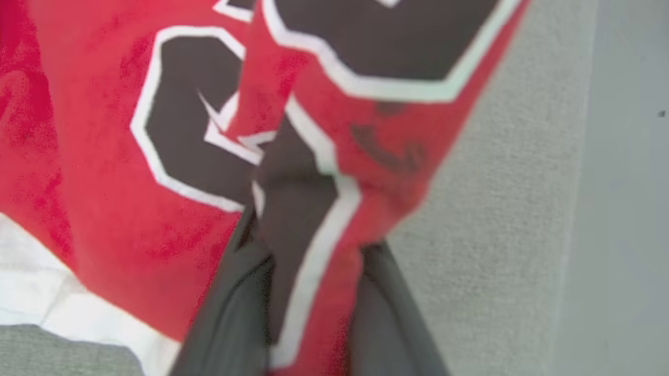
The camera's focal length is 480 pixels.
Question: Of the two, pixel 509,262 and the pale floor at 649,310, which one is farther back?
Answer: the pale floor at 649,310

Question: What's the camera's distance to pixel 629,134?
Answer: 75.1 cm

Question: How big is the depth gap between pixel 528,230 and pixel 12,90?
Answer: 11.0 cm

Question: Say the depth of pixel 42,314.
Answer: 18.9 cm

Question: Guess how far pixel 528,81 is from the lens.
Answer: 27.0 cm

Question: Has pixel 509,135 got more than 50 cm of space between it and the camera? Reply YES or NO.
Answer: NO

